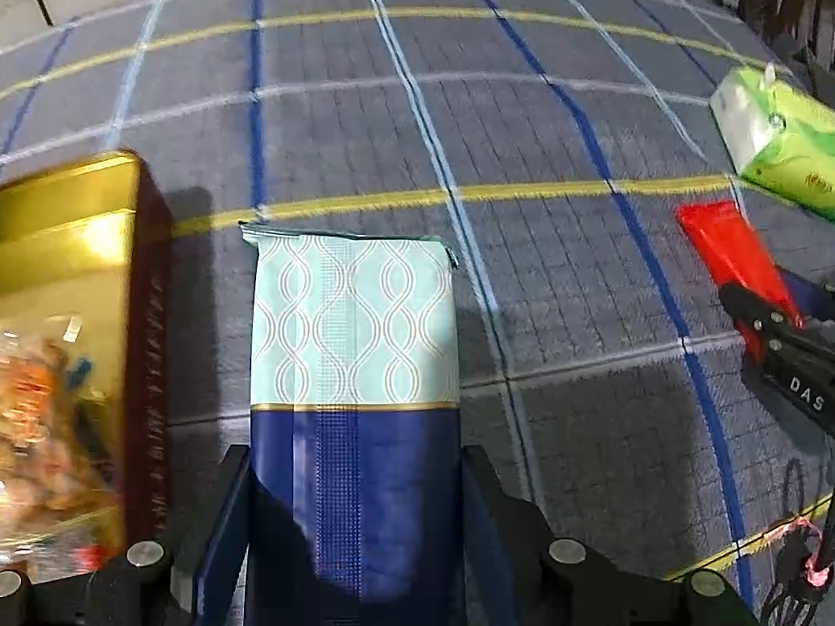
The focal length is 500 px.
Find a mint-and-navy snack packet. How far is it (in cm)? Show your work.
Pixel: (356, 348)
Edges: (249, 457), (460, 460)
Size in the image = sqrt((460 - 249)**2 + (460 - 457)**2) = 211 px
True size ~ 4.8 cm
Distance from the camera = focal length * true size / size in the image = 500 * 4.8 / 211 = 11.4 cm
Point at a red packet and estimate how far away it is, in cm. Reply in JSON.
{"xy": [730, 252], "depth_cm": 22.6}
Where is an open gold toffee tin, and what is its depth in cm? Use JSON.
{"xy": [38, 236], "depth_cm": 25.1}
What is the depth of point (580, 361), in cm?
21.5
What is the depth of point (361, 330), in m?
0.117
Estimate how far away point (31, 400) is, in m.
0.154
